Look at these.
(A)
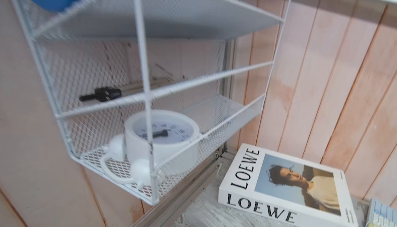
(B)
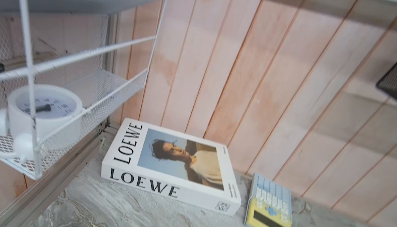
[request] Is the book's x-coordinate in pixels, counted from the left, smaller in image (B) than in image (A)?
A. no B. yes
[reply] B. yes
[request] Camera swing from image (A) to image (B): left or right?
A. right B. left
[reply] A. right
